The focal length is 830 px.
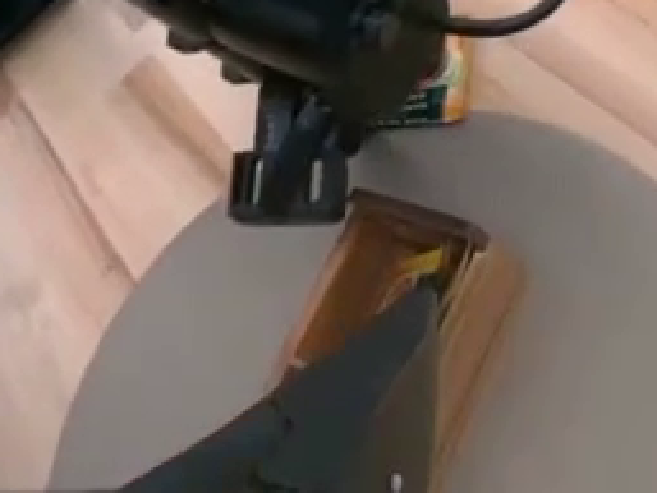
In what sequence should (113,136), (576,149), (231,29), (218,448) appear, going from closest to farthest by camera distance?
(218,448)
(231,29)
(576,149)
(113,136)

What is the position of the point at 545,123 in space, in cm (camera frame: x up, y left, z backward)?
(6.5, -11.6, -42.8)

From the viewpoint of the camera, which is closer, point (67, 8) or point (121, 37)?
point (121, 37)

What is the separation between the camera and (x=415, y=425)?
0.285ft

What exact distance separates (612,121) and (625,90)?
0.019 metres

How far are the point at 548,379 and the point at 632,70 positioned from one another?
6.71 inches

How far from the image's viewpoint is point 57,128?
622 mm

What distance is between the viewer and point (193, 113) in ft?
1.846

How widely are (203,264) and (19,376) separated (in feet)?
0.429

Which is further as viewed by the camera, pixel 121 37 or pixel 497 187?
pixel 121 37

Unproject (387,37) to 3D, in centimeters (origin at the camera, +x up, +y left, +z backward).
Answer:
(6.9, -2.0, -27.1)

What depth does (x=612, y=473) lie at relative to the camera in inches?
13.57

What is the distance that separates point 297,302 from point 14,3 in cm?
37.6

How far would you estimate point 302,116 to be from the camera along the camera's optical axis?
389mm

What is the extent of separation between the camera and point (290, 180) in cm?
38.7

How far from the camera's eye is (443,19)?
0.309 meters

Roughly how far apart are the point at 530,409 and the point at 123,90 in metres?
0.374

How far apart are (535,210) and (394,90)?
146 millimetres

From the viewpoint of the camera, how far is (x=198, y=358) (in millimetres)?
479

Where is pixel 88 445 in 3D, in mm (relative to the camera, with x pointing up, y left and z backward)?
(-107, 125, -492)

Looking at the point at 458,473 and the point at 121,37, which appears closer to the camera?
the point at 458,473

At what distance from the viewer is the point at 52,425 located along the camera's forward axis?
51.1 cm

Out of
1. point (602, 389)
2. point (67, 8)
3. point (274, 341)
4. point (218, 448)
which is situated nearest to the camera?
point (218, 448)
